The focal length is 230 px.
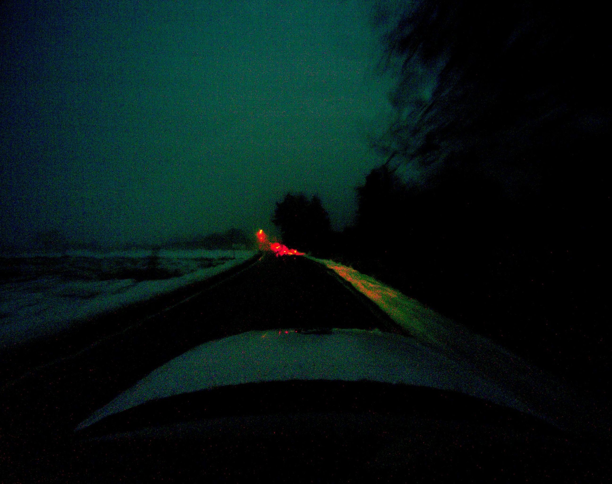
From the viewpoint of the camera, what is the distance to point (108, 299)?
6.29 meters

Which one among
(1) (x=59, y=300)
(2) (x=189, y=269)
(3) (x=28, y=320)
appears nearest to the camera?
(3) (x=28, y=320)

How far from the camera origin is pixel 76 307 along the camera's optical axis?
18.1 feet

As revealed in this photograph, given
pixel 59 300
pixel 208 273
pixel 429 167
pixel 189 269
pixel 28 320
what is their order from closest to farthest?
pixel 429 167, pixel 28 320, pixel 59 300, pixel 208 273, pixel 189 269

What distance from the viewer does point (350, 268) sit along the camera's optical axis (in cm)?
1289

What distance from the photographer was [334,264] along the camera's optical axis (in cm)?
1479

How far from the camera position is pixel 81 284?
8.49 metres

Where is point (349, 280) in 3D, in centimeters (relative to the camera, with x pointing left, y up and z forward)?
(-154, -153, 897)

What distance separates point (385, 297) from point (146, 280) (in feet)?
29.7

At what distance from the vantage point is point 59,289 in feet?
25.3

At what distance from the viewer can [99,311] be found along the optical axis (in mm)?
4922

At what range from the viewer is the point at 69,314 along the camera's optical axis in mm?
4799

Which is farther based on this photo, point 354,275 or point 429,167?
point 354,275

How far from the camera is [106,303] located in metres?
5.77

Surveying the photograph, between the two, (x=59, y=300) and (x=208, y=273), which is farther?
(x=208, y=273)

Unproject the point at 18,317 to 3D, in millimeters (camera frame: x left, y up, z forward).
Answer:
(5831, -1519, 4577)

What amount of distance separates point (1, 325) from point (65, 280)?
21.2ft

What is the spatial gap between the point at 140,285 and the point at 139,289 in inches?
31.4

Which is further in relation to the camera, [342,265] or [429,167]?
[342,265]

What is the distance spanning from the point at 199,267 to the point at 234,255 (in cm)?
880

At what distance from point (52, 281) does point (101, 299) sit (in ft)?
16.3

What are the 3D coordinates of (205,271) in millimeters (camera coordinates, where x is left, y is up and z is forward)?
(5942, -1723, 12951)

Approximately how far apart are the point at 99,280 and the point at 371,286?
33.5 feet
